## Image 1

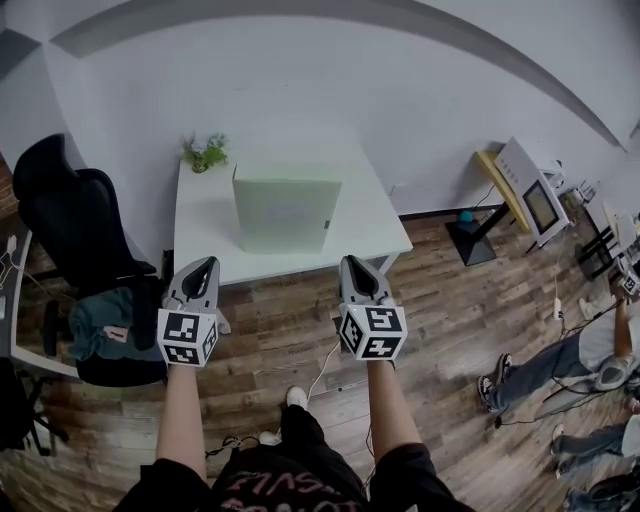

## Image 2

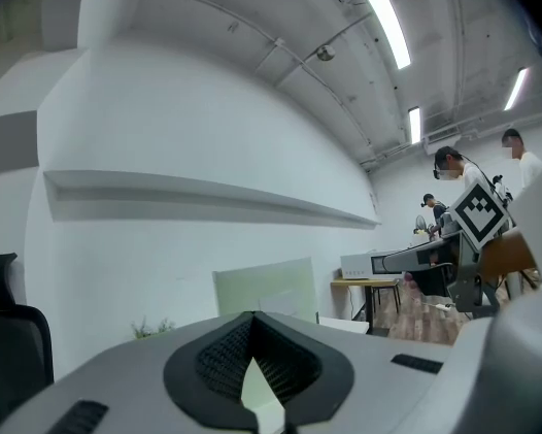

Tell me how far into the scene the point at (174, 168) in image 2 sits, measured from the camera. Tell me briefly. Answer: About 0.593 metres from the camera.
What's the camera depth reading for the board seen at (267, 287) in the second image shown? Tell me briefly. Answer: Roughly 0.288 metres.
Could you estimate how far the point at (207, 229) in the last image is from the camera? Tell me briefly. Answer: 0.791 metres, roughly.
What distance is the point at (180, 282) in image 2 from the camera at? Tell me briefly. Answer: About 0.607 metres from the camera.
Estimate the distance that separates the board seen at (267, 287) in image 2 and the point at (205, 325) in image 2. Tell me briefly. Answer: Just about 0.224 metres.
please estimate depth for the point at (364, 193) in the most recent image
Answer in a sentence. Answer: The depth is 3.255 metres.
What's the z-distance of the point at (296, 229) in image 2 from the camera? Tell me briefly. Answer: Somewhere near 1.348 metres.
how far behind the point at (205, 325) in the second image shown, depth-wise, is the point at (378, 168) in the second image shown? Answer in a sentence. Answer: The point at (378, 168) in the second image shown sits 4.331 metres further back.
